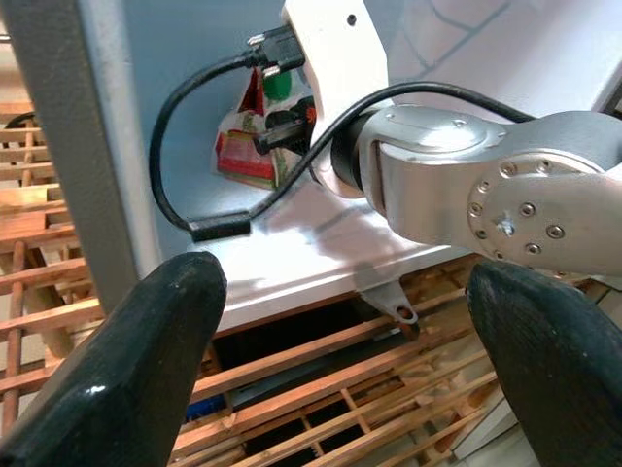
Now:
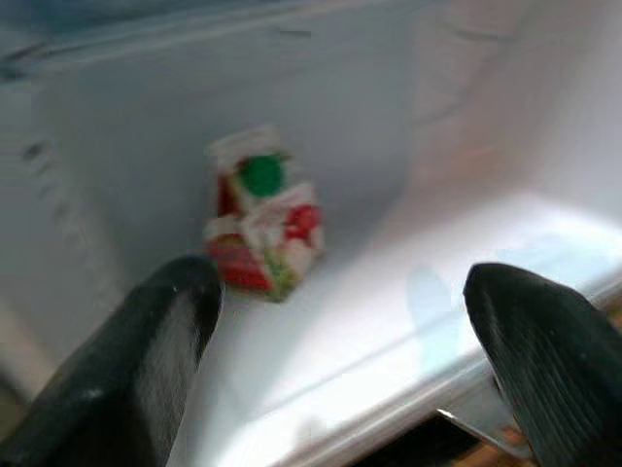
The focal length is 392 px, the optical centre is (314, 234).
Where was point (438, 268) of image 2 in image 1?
hidden
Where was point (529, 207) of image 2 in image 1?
hidden
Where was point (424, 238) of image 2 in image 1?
hidden
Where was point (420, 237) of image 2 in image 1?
hidden
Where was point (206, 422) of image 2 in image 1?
hidden
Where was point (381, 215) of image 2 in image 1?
hidden
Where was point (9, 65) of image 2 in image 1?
out of view
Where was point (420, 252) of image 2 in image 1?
hidden
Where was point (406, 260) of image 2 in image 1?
hidden
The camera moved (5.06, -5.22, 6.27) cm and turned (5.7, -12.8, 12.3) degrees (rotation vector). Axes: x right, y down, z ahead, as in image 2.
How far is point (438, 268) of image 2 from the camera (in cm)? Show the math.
In image 1: hidden, so can't triangulate
Depth by eye ≈ 29.2 cm
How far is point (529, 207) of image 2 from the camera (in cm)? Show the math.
In image 1: hidden, so can't triangulate
Depth by eye ≈ 32.7 cm
